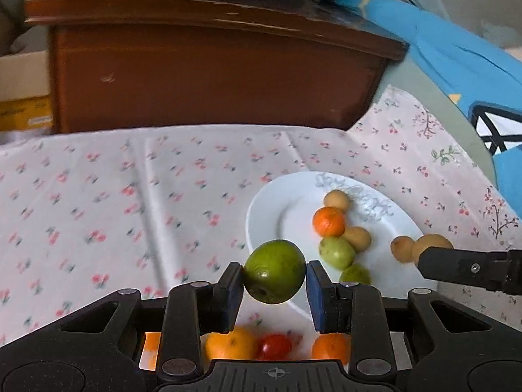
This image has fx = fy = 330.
the green fruit at (275,270) span across (millimeters): 30
the white plate at (280,212) distance from the cherry-print cloth at (37,228) (millimeters): 233
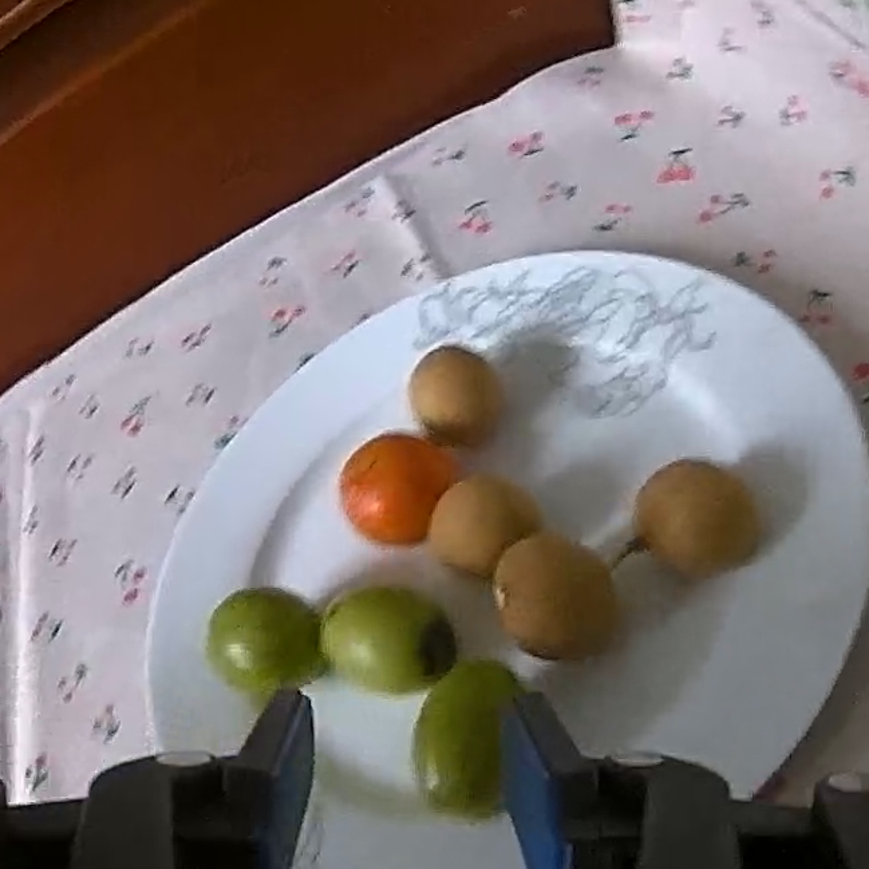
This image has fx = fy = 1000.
the green fruit at (392,642) distance from the white plate at (629,363) (millimeters): 106
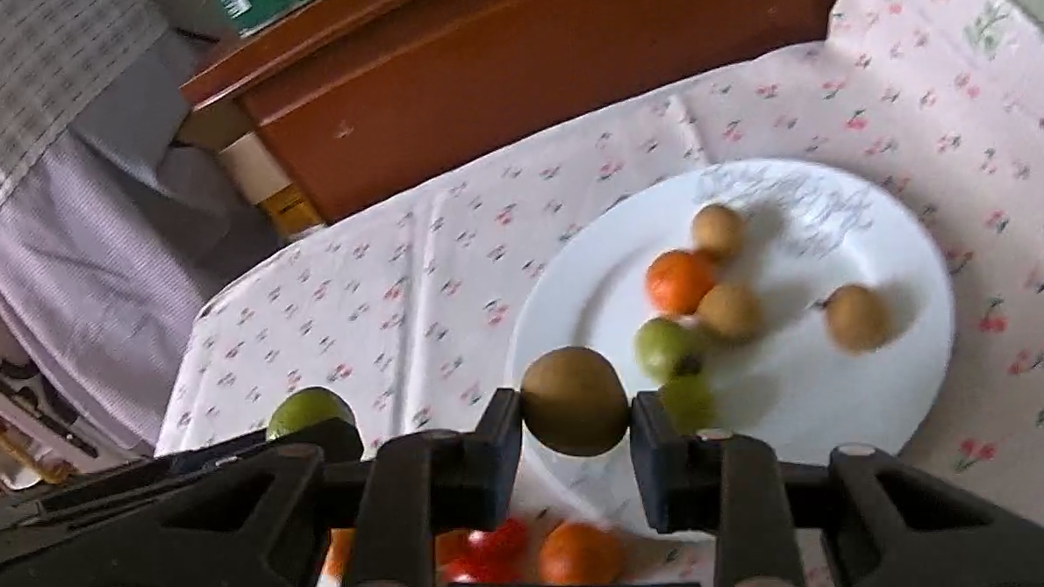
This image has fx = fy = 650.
the white plate at (822,230) distance from the green fruit at (666,349) (millimeters): 102
